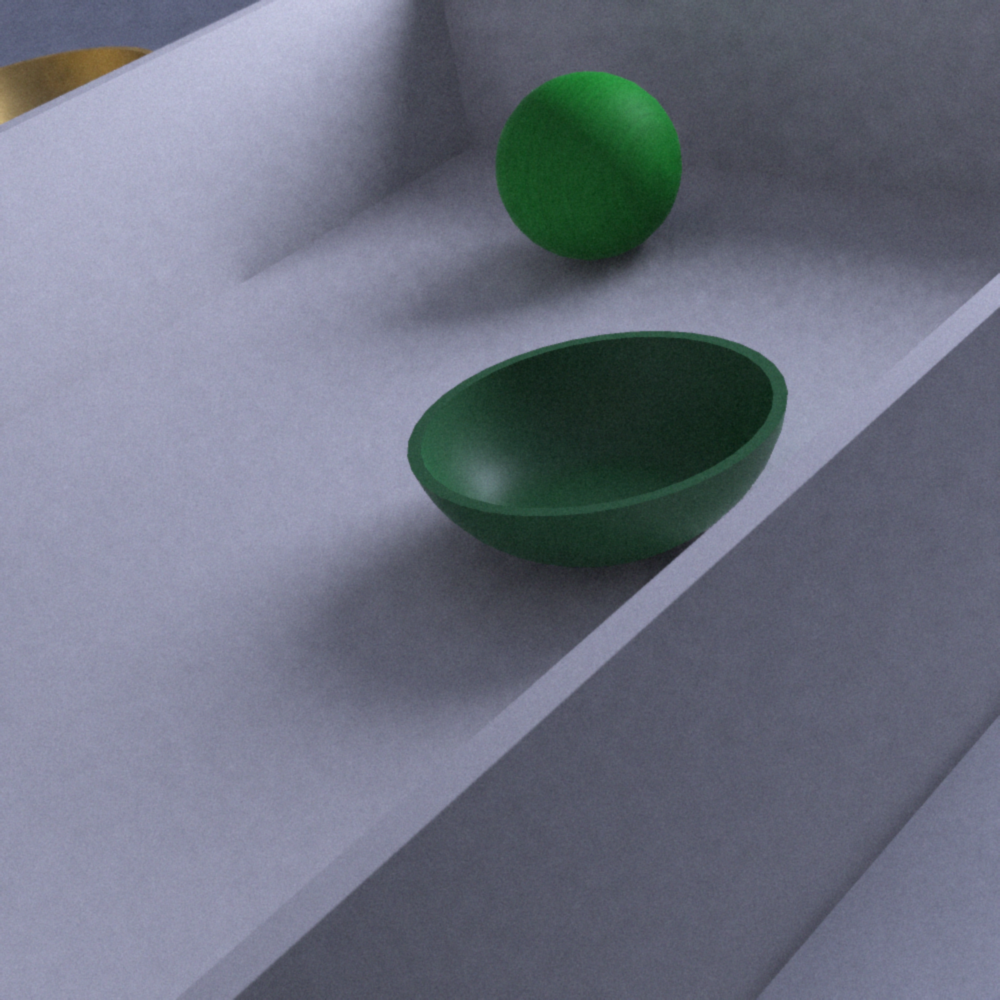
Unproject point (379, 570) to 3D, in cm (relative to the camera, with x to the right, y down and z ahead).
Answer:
(-2.6, 1.5, 44.6)

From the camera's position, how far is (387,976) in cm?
24.5

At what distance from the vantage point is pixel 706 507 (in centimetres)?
40.8

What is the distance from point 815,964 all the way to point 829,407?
0.180 m

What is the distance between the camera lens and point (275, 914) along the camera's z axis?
237 mm

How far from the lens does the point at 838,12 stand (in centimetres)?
56.3

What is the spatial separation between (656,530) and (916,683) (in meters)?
0.081

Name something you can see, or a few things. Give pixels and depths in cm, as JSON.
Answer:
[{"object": "ball", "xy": [588, 165], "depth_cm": 54.0}]

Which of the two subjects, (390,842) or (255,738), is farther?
(255,738)

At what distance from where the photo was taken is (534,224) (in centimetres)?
55.4

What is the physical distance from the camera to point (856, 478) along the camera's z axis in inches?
12.24

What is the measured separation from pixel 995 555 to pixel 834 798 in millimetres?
57

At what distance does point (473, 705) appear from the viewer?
39.4 centimetres

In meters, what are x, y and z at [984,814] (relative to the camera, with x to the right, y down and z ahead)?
(0.080, 0.052, 0.343)

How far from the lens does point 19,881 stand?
373mm

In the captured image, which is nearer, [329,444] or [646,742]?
[646,742]

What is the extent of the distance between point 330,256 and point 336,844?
0.283 meters

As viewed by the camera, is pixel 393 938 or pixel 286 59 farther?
pixel 286 59
